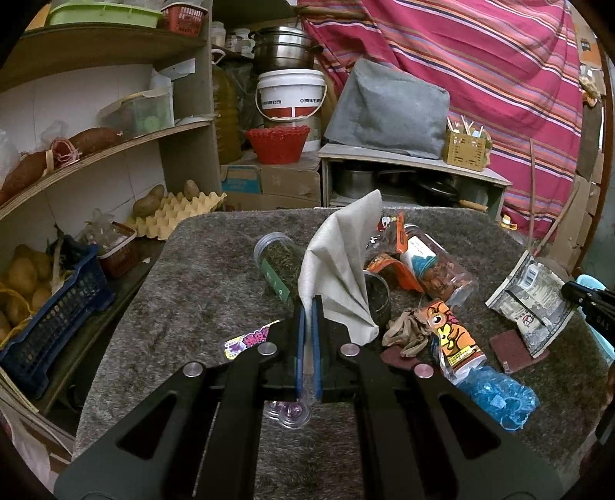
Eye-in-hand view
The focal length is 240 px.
From where the picture was taken, the grey rug near <200, 269> is about 0.332 meters away.
The estimated depth of the spot at pixel <245, 92> from the camera is 0.894 meters.
Along the optical axis, the spot at pixel <468, 90> is offset behind the spot at pixel <462, 296> by 0.548 meters.
